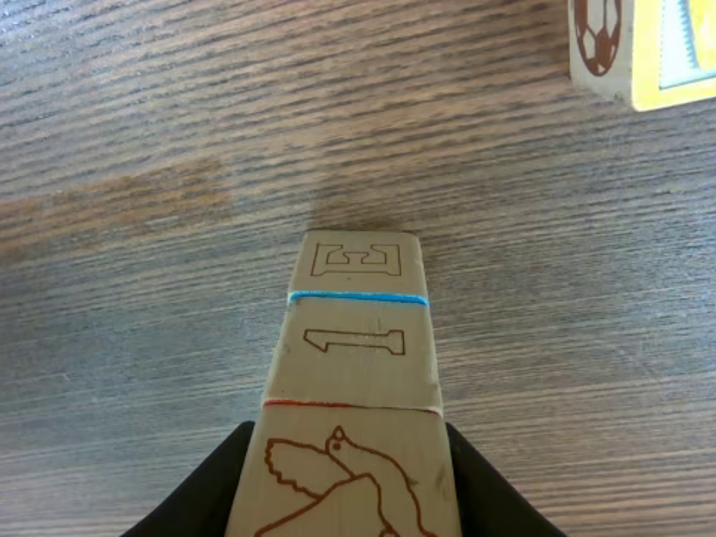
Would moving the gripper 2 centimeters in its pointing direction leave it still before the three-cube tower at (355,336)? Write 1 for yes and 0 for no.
0
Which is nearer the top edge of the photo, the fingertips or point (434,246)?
point (434,246)
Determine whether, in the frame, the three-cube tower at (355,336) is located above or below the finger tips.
above
